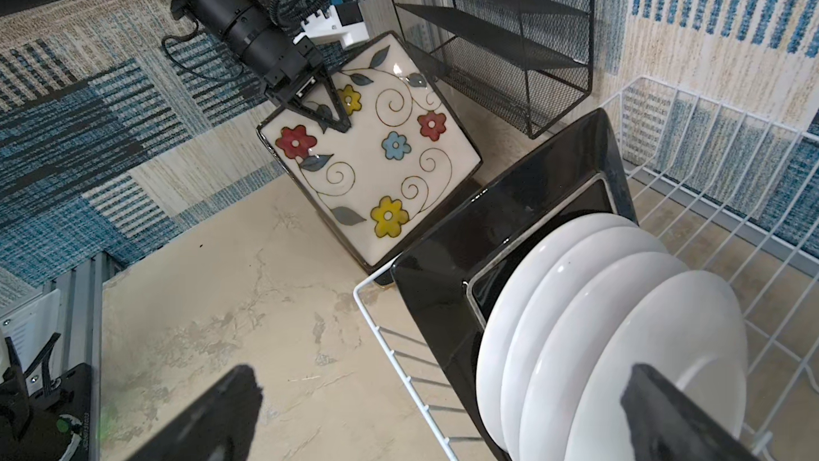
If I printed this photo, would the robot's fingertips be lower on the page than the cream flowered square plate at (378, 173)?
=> yes
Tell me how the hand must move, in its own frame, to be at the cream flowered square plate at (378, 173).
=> left: 0.077 m, then down: 0.131 m, then forward: 0.378 m
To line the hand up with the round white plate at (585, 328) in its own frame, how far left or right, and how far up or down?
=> right: 0.090 m, then down: 0.097 m
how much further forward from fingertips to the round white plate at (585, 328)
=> 0.107 m
